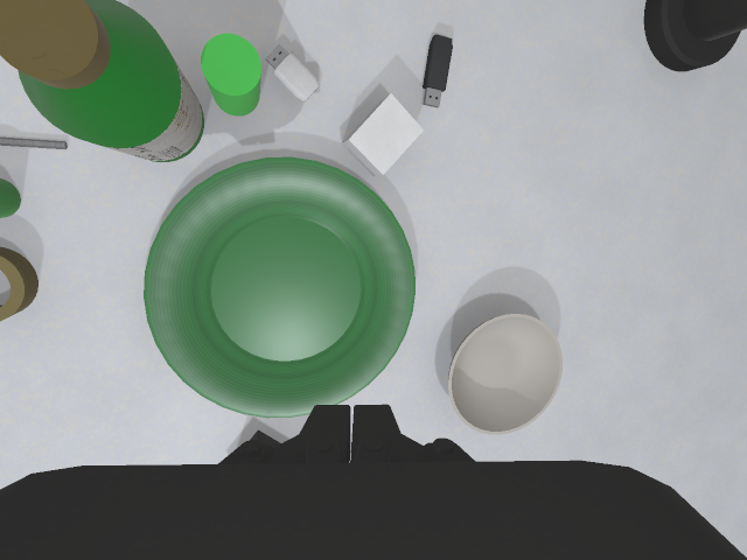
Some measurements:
Tool tip up/down in camera frame to the cylinder at (232,72):
up
EE-frame vertical error the driver bit:
up by 9.7 cm
shift to point the fingers at the plug at (293,74):
left by 4.6 cm and up by 14.7 cm
